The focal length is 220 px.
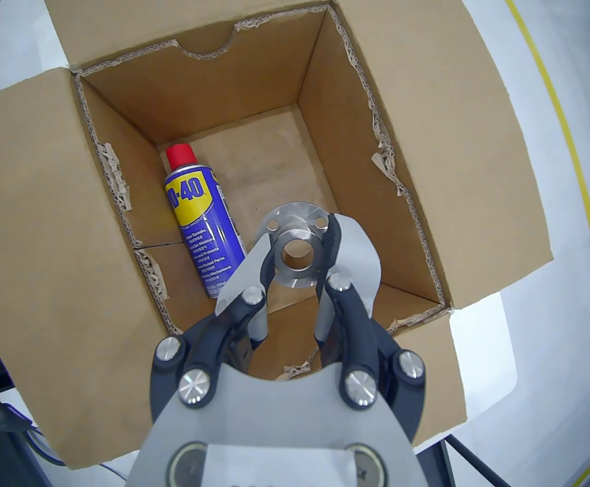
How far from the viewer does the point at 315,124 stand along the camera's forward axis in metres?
0.300

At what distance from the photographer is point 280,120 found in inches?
12.78

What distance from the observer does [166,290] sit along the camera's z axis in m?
0.175

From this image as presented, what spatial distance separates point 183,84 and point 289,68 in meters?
0.120

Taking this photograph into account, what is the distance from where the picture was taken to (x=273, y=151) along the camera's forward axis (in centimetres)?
32.5

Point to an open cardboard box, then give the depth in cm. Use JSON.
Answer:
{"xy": [414, 139], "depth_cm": 18.2}

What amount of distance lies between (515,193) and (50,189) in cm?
38.7

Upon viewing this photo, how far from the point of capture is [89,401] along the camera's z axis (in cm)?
15.2

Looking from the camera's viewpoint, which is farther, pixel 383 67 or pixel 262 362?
pixel 262 362

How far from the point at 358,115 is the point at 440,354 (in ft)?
0.787

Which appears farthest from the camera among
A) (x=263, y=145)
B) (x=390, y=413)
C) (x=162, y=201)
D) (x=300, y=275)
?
(x=263, y=145)

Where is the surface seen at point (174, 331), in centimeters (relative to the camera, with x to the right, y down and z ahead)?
(-8.9, 7.4, 17.4)

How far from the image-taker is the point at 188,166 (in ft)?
0.834

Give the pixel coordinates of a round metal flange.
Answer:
(296, 252)

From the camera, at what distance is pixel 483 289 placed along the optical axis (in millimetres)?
193

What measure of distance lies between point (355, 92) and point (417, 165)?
90mm

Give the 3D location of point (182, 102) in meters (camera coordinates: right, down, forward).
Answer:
(-0.117, -0.154, 0.239)

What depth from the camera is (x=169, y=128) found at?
27.8cm

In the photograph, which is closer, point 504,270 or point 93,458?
point 93,458
